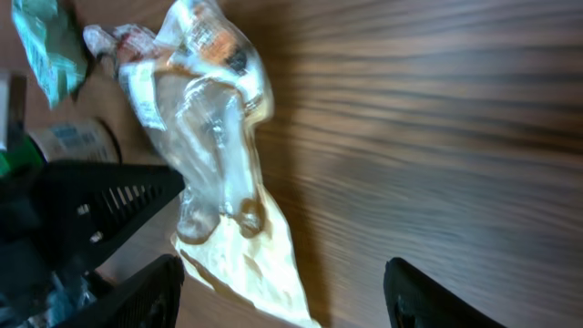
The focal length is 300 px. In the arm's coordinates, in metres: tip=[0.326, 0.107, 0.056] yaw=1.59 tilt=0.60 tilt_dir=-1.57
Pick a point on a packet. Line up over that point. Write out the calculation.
Packet: pixel (189, 72)
Going straight down, the gripper lands at: (365, 189)
Offset right in the image ≈ -0.090 m
Offset up in the image ≈ 0.051 m
Image right, in the arm's axes = (cos(yaw), sin(yaw)) = (cos(1.59), sin(1.59)) = (-0.019, 1.000)
Image up, in the arm's axes = (-sin(yaw), cos(yaw)) = (-1.000, -0.019)
Move = offset right * image right + offset up * image up = -0.090 * (-0.019, 1.000) + 0.051 * (-1.000, -0.019) = (-0.049, -0.091) m
New position = tip + move = (0.326, 0.107) + (-0.049, -0.091) = (0.277, 0.016) m
Distance to move = sqrt((-0.049)^2 + (-0.091)^2) = 0.103 m
Lined up to begin with (within 0.02 m)? 0.103 >= 0.02, so no
